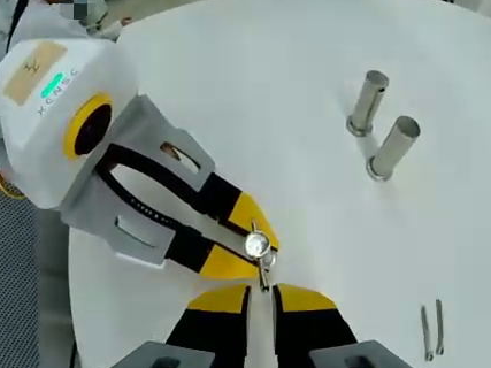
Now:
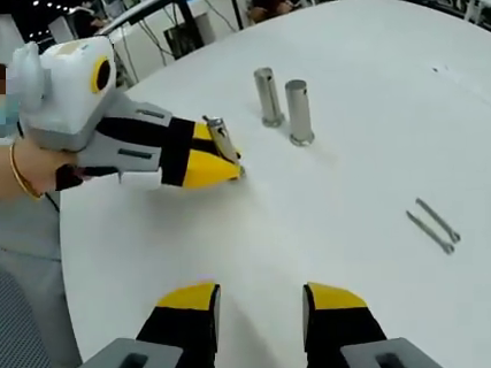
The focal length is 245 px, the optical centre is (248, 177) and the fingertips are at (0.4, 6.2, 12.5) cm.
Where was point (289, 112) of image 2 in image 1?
[383, 142]
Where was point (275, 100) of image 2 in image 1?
[373, 110]
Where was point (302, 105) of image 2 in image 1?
[401, 149]
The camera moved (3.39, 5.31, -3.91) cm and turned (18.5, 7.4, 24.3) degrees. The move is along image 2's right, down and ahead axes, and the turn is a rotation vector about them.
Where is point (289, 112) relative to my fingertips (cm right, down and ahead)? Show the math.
In image 1: (383, 142)
Lens distortion: too large to triangulate
Depth ~ 22.0 cm
Right of the camera ~ 3.7 cm
Down from the camera ~ -6.1 cm
Offset = (right, down, depth) - fingertips = (3.7, -6.1, 22.0) - (0.4, 6.2, 12.5) = (3.3, -12.3, 9.5) cm
Is that point where the fingertips would close? no
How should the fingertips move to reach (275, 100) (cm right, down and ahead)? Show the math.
In image 1: (373, 110)
Lens distortion: too large to triangulate
Depth ~ 24.8 cm
Right of the camera ~ 2.8 cm
Down from the camera ~ -8.1 cm
Offset = (right, down, depth) - fingertips = (2.8, -8.1, 24.8) - (0.4, 6.2, 12.5) = (2.4, -14.3, 12.3) cm
Is that point where the fingertips would close? no
